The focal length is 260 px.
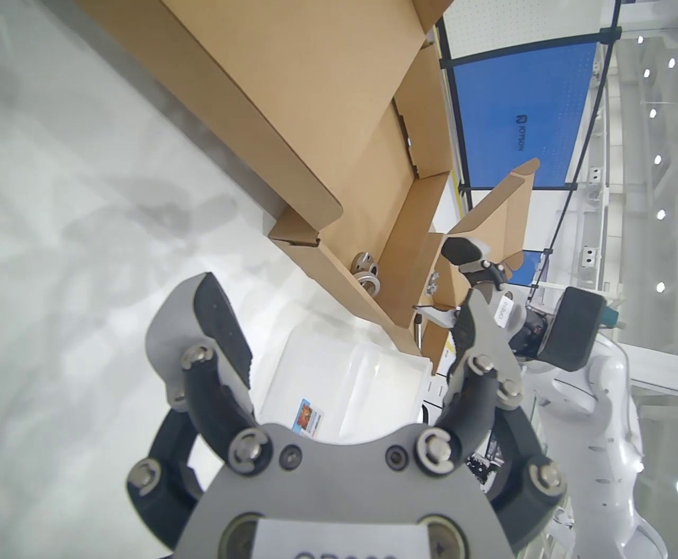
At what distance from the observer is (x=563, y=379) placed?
294 millimetres

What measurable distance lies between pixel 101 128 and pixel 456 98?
120.37 inches

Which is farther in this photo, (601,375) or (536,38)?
(536,38)

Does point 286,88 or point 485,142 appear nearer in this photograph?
point 286,88

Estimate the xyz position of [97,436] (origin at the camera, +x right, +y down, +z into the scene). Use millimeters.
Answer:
(-175, 112, 168)

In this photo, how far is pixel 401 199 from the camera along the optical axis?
463 mm

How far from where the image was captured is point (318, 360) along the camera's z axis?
27.0 cm

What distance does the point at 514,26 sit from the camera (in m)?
1.659

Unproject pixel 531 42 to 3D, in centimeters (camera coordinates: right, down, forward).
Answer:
(144.8, -181.5, 171.9)

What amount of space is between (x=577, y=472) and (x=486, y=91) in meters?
2.967

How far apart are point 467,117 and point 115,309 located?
3.270 m

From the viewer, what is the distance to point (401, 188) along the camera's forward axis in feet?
1.492

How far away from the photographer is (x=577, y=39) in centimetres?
159.2

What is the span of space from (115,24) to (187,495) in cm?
18.2

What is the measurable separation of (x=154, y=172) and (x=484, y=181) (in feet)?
13.250

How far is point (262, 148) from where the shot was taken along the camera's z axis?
13.9cm

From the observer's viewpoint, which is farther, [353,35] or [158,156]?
[353,35]

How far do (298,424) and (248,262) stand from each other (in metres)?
0.168

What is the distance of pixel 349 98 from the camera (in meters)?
0.222

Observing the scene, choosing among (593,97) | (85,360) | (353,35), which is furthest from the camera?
(593,97)

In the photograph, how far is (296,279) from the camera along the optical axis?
0.299m

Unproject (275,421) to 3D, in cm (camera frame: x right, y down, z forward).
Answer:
(-7.1, 15.3, 27.0)

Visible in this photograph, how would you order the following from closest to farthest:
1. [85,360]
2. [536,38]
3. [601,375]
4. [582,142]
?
1. [85,360]
2. [601,375]
3. [536,38]
4. [582,142]
